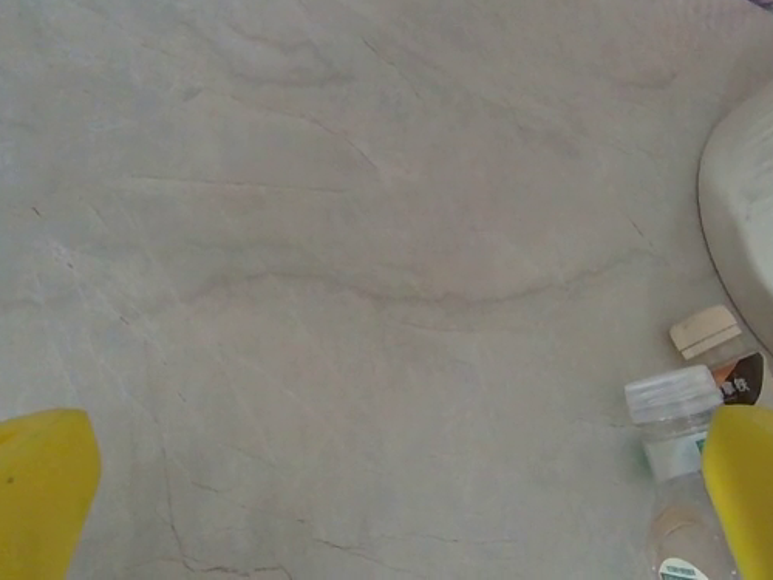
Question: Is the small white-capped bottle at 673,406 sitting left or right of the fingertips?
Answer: right

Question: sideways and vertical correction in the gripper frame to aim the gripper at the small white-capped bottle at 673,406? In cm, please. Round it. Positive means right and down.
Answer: (13, 13)

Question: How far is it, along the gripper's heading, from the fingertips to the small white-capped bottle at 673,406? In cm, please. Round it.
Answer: 14

